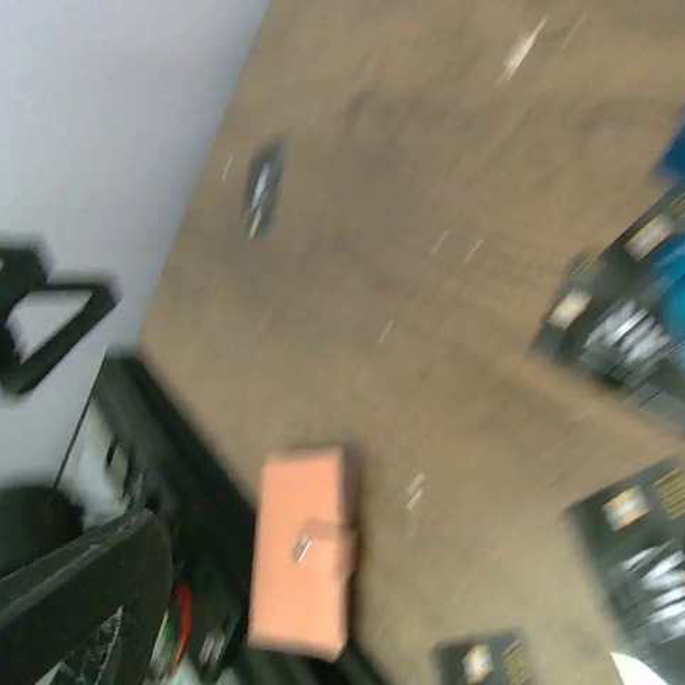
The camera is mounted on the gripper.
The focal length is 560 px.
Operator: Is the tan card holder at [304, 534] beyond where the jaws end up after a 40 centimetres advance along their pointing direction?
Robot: No.
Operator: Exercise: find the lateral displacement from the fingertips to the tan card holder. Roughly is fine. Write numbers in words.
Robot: Left by seven centimetres.
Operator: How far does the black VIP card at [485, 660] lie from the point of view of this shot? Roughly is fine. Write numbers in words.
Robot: Twenty-five centimetres.
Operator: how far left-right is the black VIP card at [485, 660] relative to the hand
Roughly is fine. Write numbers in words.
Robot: Right by three centimetres.
